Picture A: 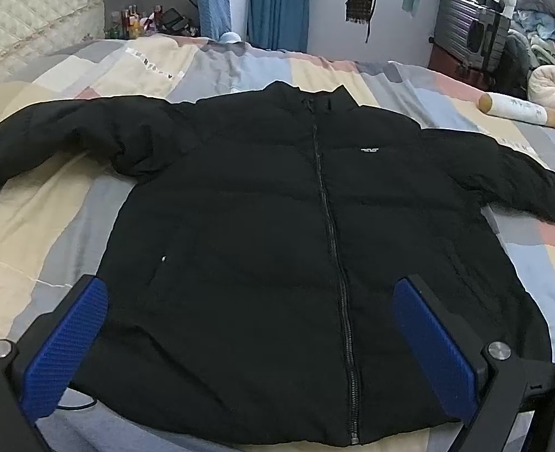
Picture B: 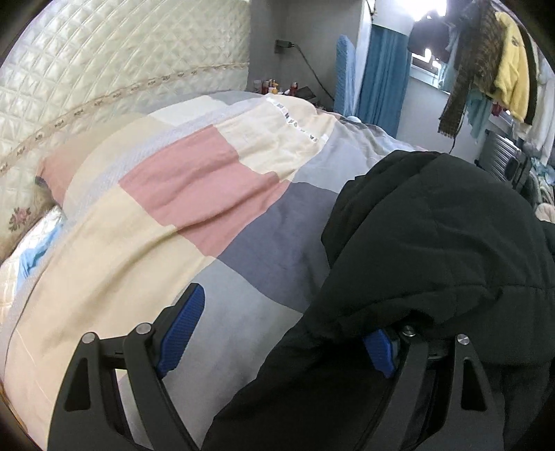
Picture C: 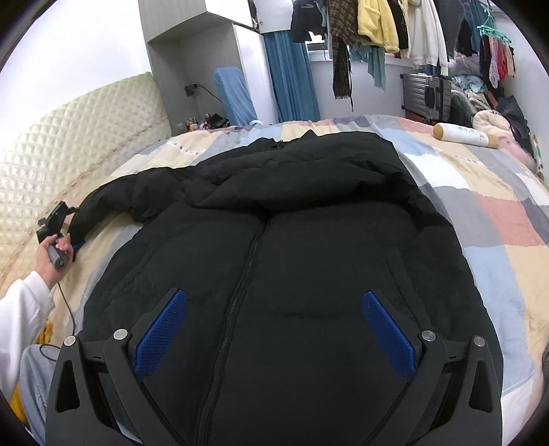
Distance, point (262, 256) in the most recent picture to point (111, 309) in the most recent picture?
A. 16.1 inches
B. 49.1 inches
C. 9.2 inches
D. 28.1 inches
C
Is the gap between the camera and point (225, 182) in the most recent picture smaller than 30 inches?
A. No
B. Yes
B
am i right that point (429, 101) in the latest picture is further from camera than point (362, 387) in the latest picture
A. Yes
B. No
A
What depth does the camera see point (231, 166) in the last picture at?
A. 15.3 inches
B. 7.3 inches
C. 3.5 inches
A
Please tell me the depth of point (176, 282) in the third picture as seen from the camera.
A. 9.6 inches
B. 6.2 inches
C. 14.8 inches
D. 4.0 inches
A
